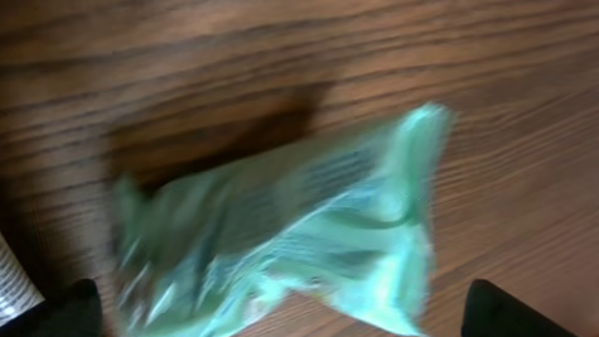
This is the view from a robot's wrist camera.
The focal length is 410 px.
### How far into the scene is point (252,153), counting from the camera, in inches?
5.9 inches.

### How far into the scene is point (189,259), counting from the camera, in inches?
4.9 inches.

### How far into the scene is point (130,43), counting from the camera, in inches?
4.6 inches.

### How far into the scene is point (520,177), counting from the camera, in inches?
8.8 inches.

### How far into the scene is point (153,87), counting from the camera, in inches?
4.9 inches.

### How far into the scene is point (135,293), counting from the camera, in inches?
5.4 inches.

